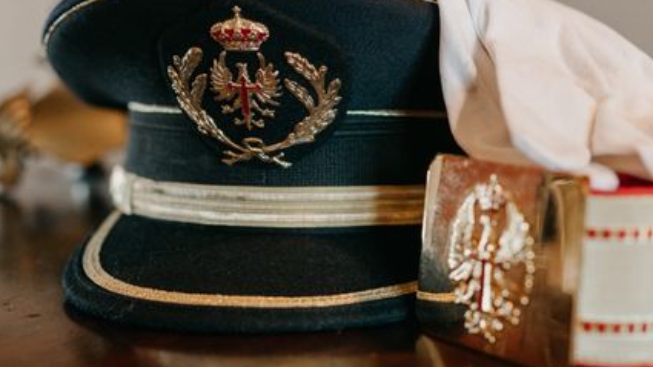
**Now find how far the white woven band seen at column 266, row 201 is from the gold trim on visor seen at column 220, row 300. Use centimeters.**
5.8cm

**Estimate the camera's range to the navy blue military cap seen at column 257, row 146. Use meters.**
0.600m

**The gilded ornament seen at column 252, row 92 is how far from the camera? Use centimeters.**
58.6cm

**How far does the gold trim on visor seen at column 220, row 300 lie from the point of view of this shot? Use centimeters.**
56.5cm

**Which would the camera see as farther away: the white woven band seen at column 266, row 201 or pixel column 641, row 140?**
the white woven band seen at column 266, row 201

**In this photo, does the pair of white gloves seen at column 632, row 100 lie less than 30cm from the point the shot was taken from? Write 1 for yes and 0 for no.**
0

